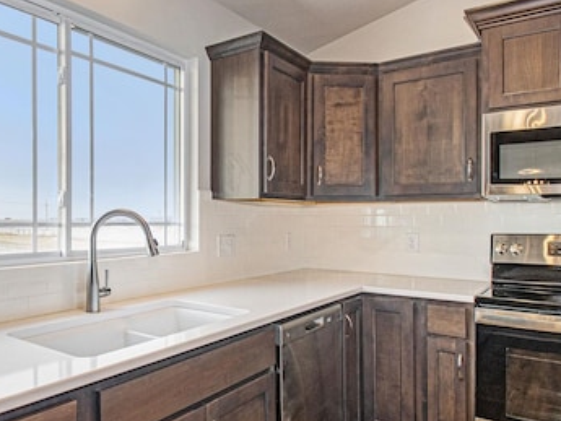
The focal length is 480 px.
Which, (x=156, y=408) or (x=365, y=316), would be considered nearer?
(x=156, y=408)

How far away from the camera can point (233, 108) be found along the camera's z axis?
2728 mm

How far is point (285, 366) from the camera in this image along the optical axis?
2.04m

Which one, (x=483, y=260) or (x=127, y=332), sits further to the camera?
(x=483, y=260)

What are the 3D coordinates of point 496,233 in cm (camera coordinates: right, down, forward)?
(122, 14, 312)

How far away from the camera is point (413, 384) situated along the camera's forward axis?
8.90 ft

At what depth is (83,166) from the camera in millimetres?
2052

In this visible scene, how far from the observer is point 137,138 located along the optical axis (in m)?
2.37

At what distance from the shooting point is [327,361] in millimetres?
2415

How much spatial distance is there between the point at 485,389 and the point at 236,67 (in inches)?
80.3

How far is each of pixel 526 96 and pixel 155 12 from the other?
1.90 m

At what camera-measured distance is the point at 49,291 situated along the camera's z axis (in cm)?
177

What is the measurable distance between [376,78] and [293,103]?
582 millimetres

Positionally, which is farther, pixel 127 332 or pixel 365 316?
pixel 365 316

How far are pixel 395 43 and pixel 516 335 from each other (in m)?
1.99

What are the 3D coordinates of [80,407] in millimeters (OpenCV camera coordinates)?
(-501, 496, 1126)

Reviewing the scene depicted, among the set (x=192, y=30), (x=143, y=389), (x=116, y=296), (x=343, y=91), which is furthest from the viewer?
(x=343, y=91)

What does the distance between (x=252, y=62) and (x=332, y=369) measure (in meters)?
1.65

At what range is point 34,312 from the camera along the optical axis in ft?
5.61

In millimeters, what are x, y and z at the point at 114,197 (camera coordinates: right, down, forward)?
(-800, -63, 2220)

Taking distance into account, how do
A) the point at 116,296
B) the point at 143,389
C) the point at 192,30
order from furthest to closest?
1. the point at 192,30
2. the point at 116,296
3. the point at 143,389

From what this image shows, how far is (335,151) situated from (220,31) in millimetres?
1024

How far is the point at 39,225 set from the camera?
73.2 inches
